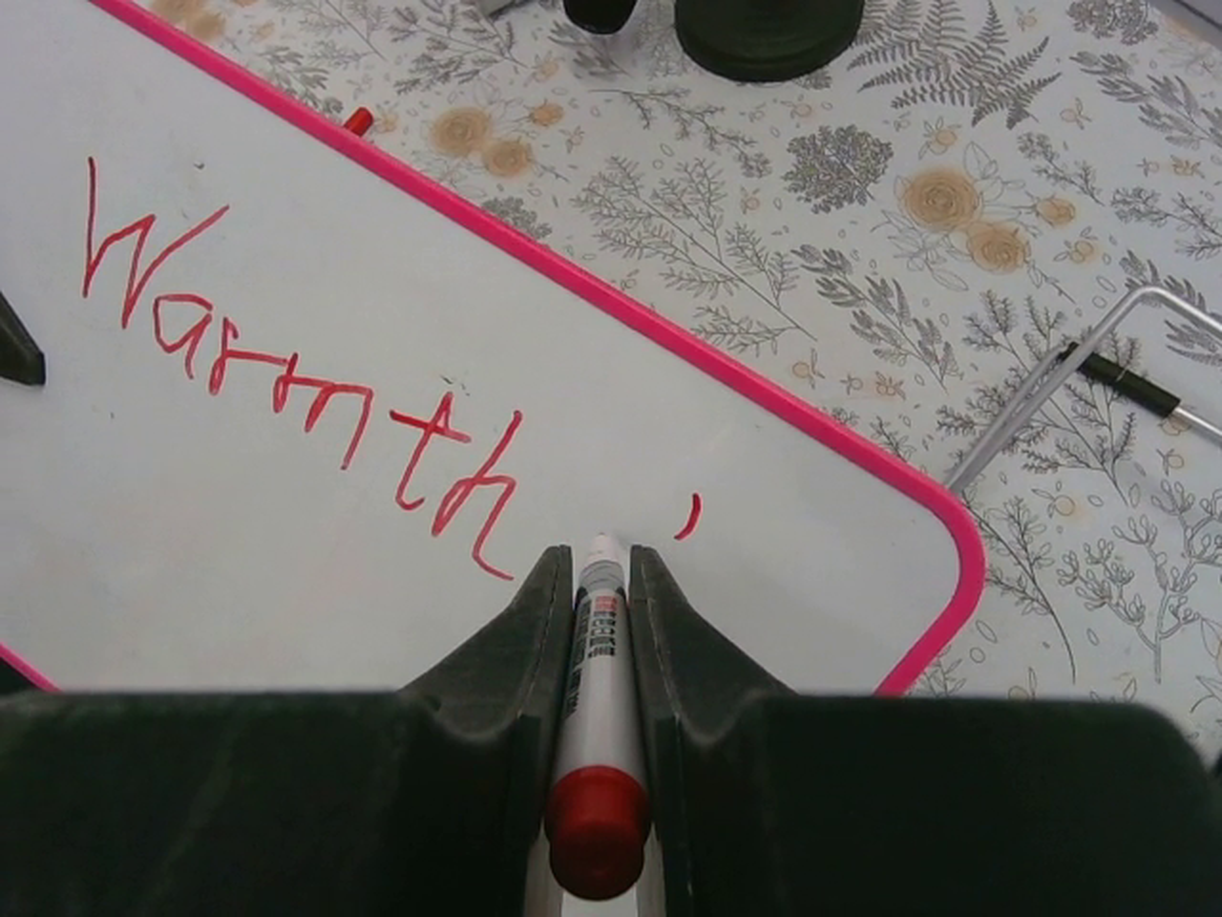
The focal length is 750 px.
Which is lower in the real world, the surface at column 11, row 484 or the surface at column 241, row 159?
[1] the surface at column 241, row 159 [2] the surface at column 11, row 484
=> 2
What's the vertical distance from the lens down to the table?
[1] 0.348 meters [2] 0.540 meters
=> 1
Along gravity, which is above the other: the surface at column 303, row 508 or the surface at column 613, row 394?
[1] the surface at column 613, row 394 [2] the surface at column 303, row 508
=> 1
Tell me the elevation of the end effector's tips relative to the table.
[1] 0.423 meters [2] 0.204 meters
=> 2
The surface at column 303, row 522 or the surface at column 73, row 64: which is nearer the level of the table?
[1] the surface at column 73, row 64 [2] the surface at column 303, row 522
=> 2
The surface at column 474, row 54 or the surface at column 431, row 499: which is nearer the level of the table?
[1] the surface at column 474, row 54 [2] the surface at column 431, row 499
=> 1
